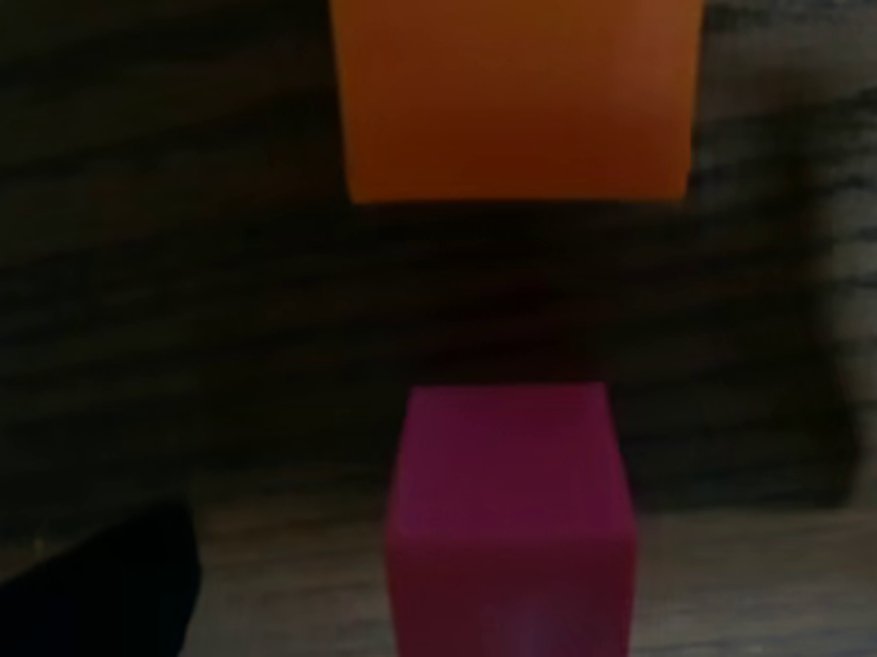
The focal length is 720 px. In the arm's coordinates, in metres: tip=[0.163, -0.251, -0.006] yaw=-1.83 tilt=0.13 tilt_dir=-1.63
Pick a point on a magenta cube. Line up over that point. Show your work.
Magenta cube: pixel (509, 529)
Where the gripper would land: (530, 504)
Offset right in the image ~ -0.003 m
Offset up in the image ~ 0.022 m, after correcting for the viewing angle (in raw pixels, the point is below the landing spot)
Image right, in the arm's axes = (cos(yaw), sin(yaw)) = (cos(-1.83), sin(-1.83)) = (-0.256, -0.967)
Image up, in the arm's axes = (-sin(yaw), cos(yaw)) = (0.967, -0.256)
Move = offset right * image right + offset up * image up = -0.003 * (-0.256, -0.967) + 0.022 * (0.967, -0.256) = (0.022, -0.003) m
Goal = tip + move = (0.163, -0.251) + (0.022, -0.003) = (0.185, -0.254) m
Length of the move = sqrt(0.022**2 + (-0.003)**2) = 0.022 m
Lined up before the move (within 0.02 m)? 0.022 >= 0.02, so no
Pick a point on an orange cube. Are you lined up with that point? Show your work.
Orange cube: pixel (518, 38)
Where the gripper would land: (530, 504)
Offset right in the image ~ -0.001 m
Offset up in the image ~ 0.068 m
Image right, in the arm's axes = (cos(yaw), sin(yaw)) = (cos(-1.83), sin(-1.83)) = (-0.256, -0.967)
Image up, in the arm's axes = (-sin(yaw), cos(yaw)) = (0.967, -0.256)
Move = offset right * image right + offset up * image up = -0.001 * (-0.256, -0.967) + 0.068 * (0.967, -0.256) = (0.066, -0.016) m
Goal = tip + move = (0.163, -0.251) + (0.066, -0.016) = (0.229, -0.267) m
Length of the move = sqrt(0.066**2 + (-0.016)**2) = 0.068 m
Lined up (within 0.02 m)? 0.068 >= 0.02, so no
